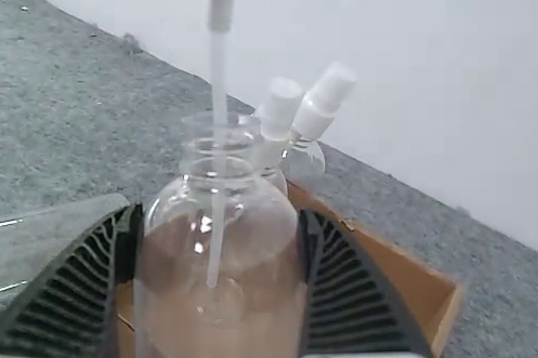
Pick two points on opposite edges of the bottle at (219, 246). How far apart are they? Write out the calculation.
Real span ≈ 4.0 cm
Edges: (141, 246), (297, 246)
Apparent span = 297 − 141 = 156 px
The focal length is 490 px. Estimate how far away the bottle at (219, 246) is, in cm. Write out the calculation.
Depth = focal length × real span / apparent span = 490 × 4.0 / 156 = 12.6 cm
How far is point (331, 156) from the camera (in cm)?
48.9
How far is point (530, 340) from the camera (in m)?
0.33
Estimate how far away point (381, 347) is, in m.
0.08
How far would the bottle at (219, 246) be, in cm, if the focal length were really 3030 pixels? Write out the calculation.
Depth = focal length × real span / apparent span = 3030 × 4.0 / 156 = 77.7 cm
